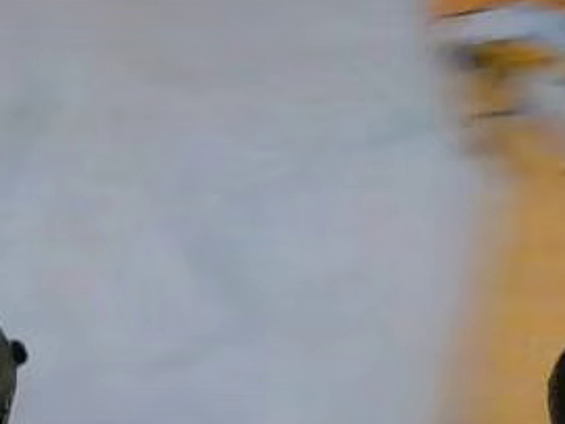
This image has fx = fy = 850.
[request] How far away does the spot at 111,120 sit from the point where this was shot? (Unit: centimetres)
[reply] The spot at 111,120 sits about 49.0 cm away.
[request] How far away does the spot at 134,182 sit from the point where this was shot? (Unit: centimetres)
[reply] The spot at 134,182 sits about 43.8 cm away.
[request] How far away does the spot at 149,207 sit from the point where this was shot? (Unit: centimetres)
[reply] The spot at 149,207 sits about 42.0 cm away.
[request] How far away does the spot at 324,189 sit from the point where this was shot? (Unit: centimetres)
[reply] The spot at 324,189 sits about 44.4 cm away.
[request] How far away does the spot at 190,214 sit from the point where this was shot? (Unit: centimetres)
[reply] The spot at 190,214 sits about 41.9 cm away.
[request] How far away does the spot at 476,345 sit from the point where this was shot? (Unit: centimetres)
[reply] The spot at 476,345 sits about 35.1 cm away.
